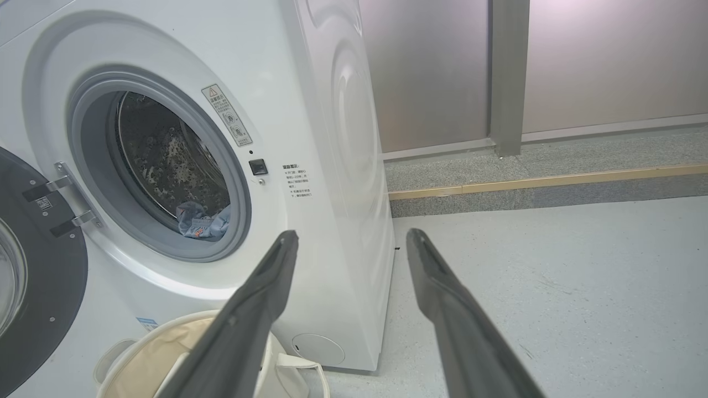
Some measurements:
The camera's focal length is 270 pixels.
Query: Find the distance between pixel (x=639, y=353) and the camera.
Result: 48.8 centimetres.
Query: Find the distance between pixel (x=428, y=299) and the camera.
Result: 8.5 centimetres.
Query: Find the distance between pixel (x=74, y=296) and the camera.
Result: 48.5 centimetres.
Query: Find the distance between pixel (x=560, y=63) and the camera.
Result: 97.7 centimetres.
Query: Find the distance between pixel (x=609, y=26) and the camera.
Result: 87.5 centimetres.
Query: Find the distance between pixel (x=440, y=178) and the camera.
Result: 105.4 centimetres.
